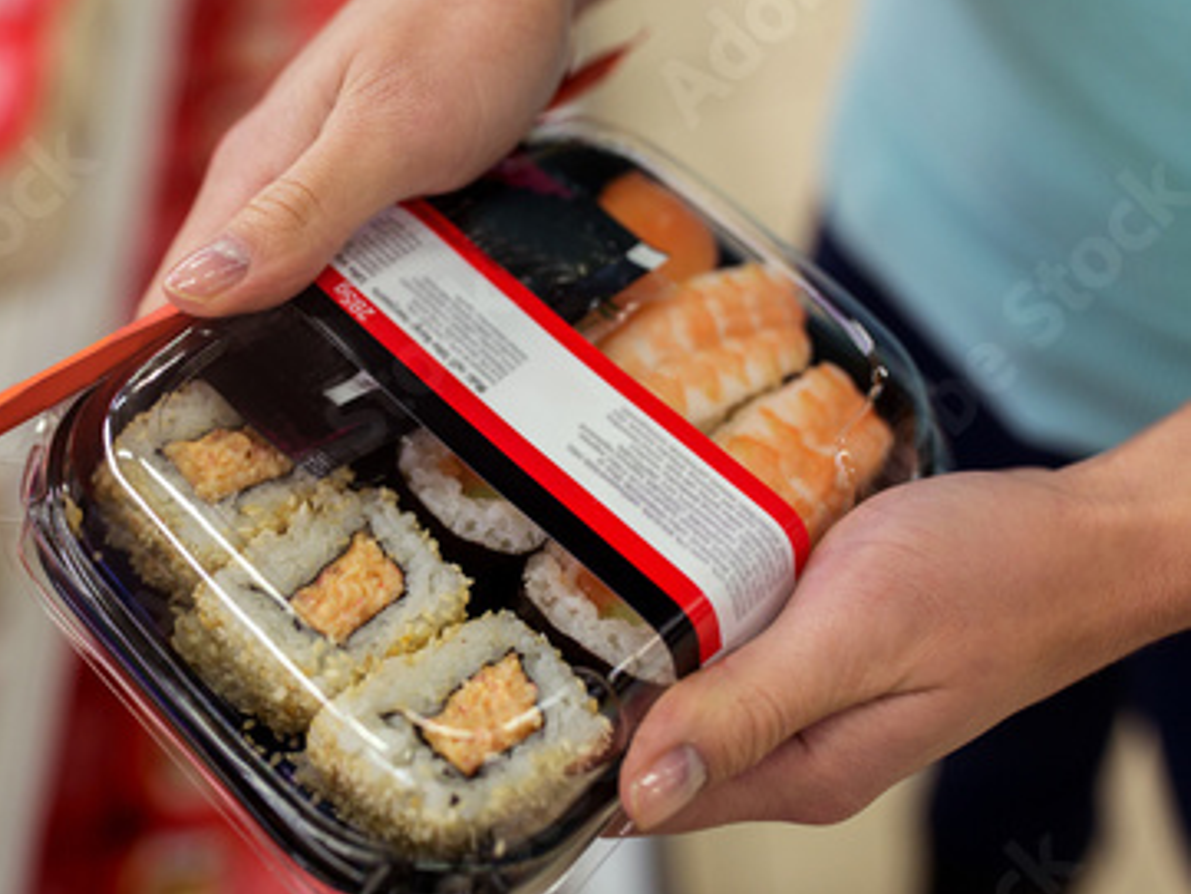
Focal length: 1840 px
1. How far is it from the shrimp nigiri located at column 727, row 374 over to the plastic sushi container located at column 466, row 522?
roughly 7.8 cm
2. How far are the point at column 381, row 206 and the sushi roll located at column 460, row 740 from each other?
roughly 12.2 cm
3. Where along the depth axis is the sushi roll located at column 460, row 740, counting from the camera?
roughly 36.3 cm
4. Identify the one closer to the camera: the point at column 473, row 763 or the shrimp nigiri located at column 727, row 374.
the point at column 473, row 763
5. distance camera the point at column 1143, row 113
roughly 47.0 cm
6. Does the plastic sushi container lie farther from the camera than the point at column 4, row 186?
no
